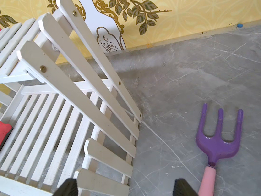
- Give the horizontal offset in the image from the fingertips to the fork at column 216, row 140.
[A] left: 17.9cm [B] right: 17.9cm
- [B]
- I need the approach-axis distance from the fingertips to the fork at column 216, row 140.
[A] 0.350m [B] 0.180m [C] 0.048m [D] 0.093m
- [B]
